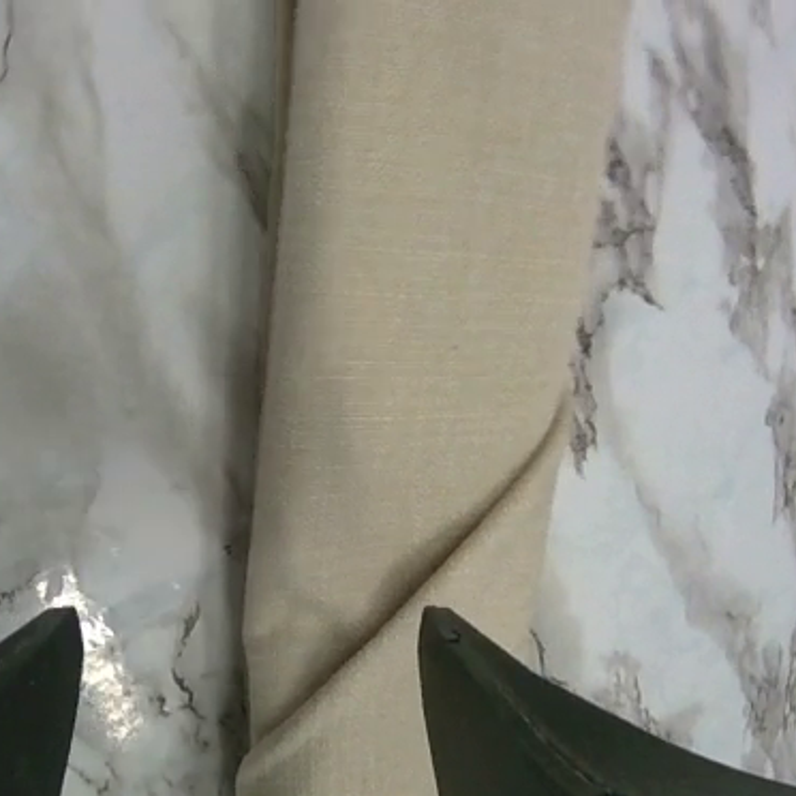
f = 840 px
Q: How far is the cloth @ (444, 123) from me, looking through this camera (cm)?
A: 16.4 cm
Q: Is the robot's tool lined up with the cloth @ (444, 123), allowing 4 cm of error? Yes or no?
A: no
